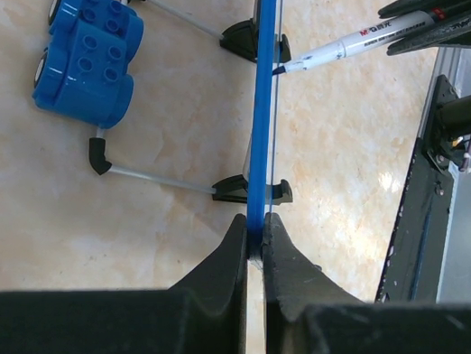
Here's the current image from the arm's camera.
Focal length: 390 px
Operator: If someone pokes the right side of the studded blue plastic block located at (84, 82) from the camera's perspective, does it slide farther or closer with respect to the white marker located at (379, 34)?
Robot: farther
Operator: Were the white marker located at (379, 34) swapped with the studded blue plastic block located at (84, 82), would the white marker located at (379, 34) move toward the right side of the frame?
Robot: no
